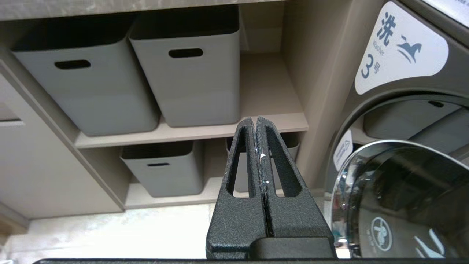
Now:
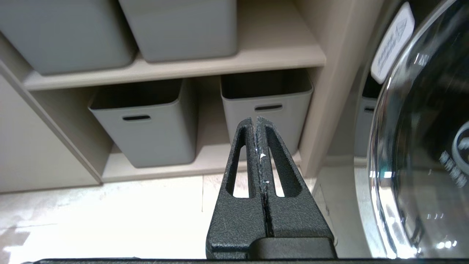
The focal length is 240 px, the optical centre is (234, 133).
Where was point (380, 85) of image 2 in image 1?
[337, 171]
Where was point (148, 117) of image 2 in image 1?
[168, 164]
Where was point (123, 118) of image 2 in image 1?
[147, 165]
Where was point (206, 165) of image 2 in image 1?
[211, 195]
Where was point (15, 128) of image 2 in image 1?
[63, 174]
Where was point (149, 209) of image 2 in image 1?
[165, 234]
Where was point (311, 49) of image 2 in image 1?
[297, 117]
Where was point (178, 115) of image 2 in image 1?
[191, 162]
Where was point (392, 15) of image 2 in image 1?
[344, 128]
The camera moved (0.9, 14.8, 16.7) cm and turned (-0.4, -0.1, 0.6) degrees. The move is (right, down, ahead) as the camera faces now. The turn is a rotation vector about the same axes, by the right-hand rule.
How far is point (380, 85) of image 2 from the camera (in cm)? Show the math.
Same point in image 1: (337, 171)
Lens distortion: small
Corrected for the turn = (337, 171) rotated by (0.4, 0.1, -0.6) degrees = (338, 168)
Parallax in y = 168 − 85 = 83 px
Pixels from centre = 168 − 133 = 35 px
Depth = (focal length × move down − pixels from centre × move ahead) / parallax = (240 × 14.8 − 35 × 16.7) / 83 = (3552 − 584.5) / 83 = 2967.5 / 83 = 35.8 cm
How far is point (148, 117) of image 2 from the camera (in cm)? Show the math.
Same point in image 1: (168, 164)
Lens distortion: small
Corrected for the turn = (168, 164) rotated by (0.4, 0.1, -0.6) degrees = (169, 163)
Parallax in y = 163 − 117 = 46 px
Pixels from centre = 163 − 133 = 30 px
Depth = (focal length × move down − pixels from centre × move ahead) / parallax = (240 × 14.8 − 30 × 16.7) / 46 = (3552 − 501) / 46 = 3051 / 46 = 66.3 cm
